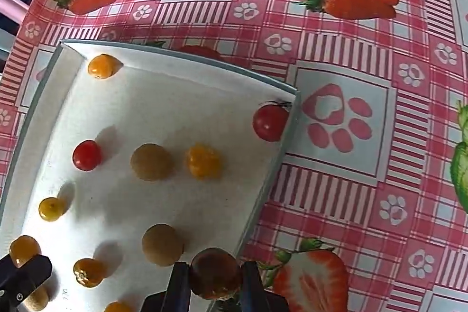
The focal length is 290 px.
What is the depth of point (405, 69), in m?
0.15
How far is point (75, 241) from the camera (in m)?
0.22
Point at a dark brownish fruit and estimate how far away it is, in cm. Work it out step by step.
Position in the image: (213, 272)
Edges: (215, 247), (215, 299)
Size in the image = 299 - 247 = 52 px
True size ~ 2.3 cm
Distance = focal length * true size / size in the image = 290 * 2.3 / 52 = 12.8 cm
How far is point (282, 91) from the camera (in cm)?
15.3
